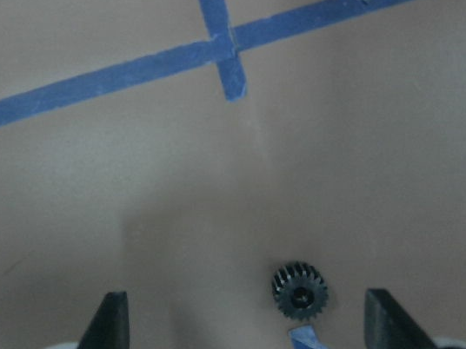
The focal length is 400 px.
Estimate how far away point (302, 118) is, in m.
0.164
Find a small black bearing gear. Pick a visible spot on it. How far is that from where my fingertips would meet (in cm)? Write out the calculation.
Where the fingertips would meet: pixel (243, 300), depth ≈ 16.0 cm
Small black bearing gear: pixel (300, 291), depth ≈ 16.6 cm
Forward = object depth - fingertip depth = 16.6 - 16.0 = 0.6 cm
Right of the fingertips ≈ 2.4 cm
Down from the fingertips ≈ -0.2 cm
Straight-line distance = sqrt(forward^2 + right^2 + down^2) = sqrt(0.6^2 + 2.4^2 + (-0.2)^2) = 2.5 cm
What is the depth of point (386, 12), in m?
0.159
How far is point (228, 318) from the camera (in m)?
0.174
